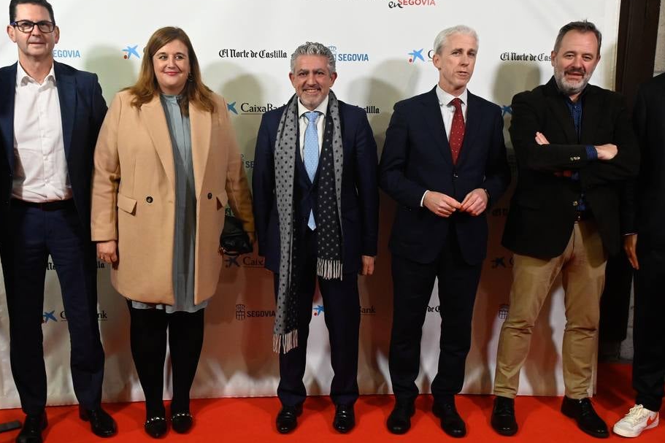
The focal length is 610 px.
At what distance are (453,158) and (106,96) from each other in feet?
5.83

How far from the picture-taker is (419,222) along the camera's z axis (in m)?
2.81

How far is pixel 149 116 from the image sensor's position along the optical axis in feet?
8.52

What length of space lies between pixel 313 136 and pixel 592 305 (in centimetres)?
159

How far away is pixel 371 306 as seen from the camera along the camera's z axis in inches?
132

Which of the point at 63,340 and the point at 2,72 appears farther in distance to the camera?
the point at 63,340

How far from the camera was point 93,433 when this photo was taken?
2882mm

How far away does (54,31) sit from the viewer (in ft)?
8.41

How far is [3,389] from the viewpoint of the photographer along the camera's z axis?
317 cm

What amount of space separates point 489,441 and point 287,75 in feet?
6.79

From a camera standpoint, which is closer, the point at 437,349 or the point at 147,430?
the point at 147,430

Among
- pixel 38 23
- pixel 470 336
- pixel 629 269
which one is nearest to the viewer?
pixel 38 23

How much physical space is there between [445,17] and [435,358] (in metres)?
1.85

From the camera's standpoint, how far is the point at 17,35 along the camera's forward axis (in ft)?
8.14

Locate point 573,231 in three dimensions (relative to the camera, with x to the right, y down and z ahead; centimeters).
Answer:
(114, 5, 289)

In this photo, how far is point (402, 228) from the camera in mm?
2867

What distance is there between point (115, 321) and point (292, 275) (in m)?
1.11

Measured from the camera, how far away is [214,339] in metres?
3.31

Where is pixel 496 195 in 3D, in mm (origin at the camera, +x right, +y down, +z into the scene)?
(769, -123, 2861)

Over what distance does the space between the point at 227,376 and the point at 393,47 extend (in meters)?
1.98

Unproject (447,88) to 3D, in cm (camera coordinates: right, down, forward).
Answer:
(54, -62, 284)

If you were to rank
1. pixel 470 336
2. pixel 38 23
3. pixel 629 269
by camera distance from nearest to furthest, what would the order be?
pixel 38 23 → pixel 470 336 → pixel 629 269
